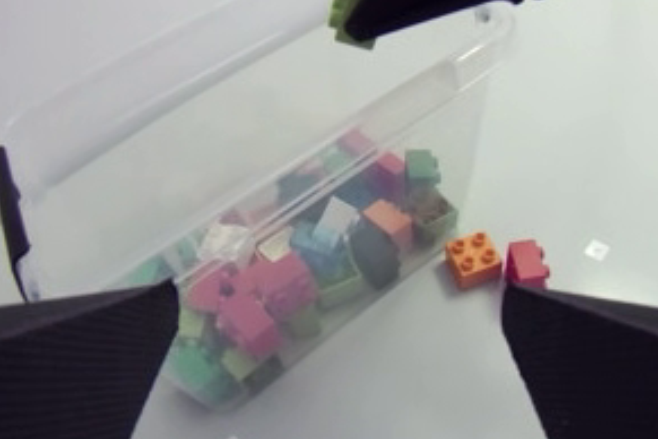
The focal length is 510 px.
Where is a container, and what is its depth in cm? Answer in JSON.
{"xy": [247, 159], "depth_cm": 40.5}
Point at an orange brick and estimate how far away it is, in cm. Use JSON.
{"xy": [473, 256], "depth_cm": 34.2}
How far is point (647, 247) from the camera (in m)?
0.340
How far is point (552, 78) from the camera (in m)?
0.515
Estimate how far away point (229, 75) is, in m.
0.364
